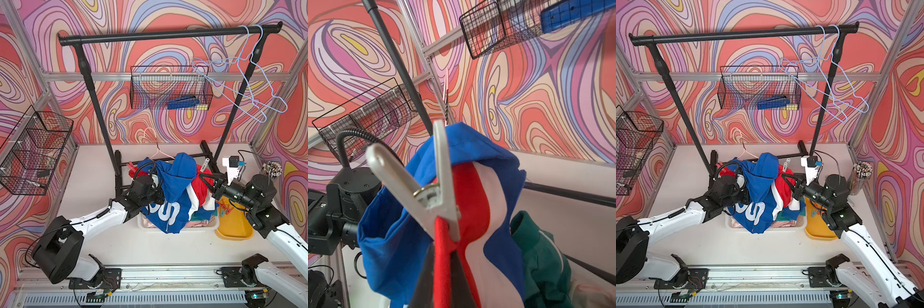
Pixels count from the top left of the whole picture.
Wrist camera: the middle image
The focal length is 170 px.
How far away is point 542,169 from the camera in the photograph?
0.593 m

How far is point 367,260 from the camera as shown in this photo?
11.7 centimetres

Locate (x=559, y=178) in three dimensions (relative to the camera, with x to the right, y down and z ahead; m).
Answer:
(0.283, 0.067, 0.546)

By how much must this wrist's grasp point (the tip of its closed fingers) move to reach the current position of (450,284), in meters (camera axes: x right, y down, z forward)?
(0.005, -0.007, -0.034)

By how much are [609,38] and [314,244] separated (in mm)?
682

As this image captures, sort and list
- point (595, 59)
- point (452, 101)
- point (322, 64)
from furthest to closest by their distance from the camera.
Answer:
point (452, 101), point (322, 64), point (595, 59)

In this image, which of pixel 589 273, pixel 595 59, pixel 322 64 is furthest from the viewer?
pixel 322 64

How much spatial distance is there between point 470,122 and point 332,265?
794mm

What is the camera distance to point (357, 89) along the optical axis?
64.4 cm

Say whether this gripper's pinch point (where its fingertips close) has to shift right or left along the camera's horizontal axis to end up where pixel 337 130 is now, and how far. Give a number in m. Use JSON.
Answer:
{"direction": "left", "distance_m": 0.451}

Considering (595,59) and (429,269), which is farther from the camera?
(595,59)

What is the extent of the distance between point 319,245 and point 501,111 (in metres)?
0.672

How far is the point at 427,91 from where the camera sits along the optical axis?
851mm

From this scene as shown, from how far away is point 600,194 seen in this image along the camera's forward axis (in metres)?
0.462

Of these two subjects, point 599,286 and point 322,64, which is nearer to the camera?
point 599,286

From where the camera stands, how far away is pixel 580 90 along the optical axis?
0.505 meters

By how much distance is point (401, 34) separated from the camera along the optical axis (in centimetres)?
73.0

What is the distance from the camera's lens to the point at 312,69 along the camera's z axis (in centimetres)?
54.7

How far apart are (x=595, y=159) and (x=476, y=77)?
0.486 meters

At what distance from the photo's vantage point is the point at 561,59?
1.618 feet

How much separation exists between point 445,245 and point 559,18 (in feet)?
1.191

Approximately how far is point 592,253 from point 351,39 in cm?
92.6

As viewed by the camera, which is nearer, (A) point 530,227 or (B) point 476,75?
(A) point 530,227

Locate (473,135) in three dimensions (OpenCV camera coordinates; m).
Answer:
(0.008, -0.013, 0.132)

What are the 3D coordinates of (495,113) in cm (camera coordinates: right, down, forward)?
(13.3, -16.0, 74.7)

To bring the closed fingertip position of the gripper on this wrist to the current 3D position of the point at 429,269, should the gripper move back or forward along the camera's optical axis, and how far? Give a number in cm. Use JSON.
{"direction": "back", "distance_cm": 2.4}

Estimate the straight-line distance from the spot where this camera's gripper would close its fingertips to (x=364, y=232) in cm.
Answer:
8.3
